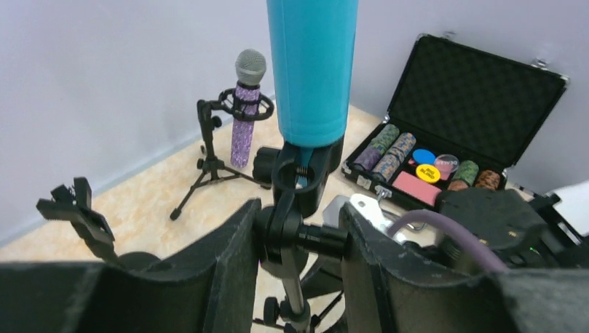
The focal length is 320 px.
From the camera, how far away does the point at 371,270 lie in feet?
0.249

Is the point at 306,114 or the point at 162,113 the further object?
the point at 162,113

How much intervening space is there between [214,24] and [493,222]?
2.092 feet

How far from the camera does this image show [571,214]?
266 mm

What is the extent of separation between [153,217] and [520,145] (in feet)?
2.458

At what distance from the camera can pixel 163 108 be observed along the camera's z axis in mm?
674

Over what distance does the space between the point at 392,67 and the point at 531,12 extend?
0.305 metres

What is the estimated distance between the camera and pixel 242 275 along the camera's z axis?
0.096 meters

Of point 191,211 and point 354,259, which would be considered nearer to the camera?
point 354,259

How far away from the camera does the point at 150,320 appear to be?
0.151ft

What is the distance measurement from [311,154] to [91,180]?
2.101 feet

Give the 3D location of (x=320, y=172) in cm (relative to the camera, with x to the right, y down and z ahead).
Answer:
(1.1, 0.3, 13.2)

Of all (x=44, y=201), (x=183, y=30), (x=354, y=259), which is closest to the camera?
(x=354, y=259)

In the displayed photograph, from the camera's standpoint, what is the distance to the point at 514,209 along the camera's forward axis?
23.2 cm

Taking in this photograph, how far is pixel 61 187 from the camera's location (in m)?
0.335

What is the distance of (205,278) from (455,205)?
0.230 m

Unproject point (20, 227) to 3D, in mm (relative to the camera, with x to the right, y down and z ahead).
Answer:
(-488, 110, 560)

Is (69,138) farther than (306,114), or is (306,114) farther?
(69,138)

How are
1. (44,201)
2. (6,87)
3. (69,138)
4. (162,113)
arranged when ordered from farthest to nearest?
(162,113) → (69,138) → (6,87) → (44,201)

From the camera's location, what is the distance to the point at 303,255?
12.5 centimetres

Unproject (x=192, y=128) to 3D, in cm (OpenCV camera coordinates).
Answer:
(-24.6, -9.2, 76.3)

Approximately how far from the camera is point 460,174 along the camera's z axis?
0.646m

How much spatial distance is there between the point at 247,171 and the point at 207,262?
60.9cm
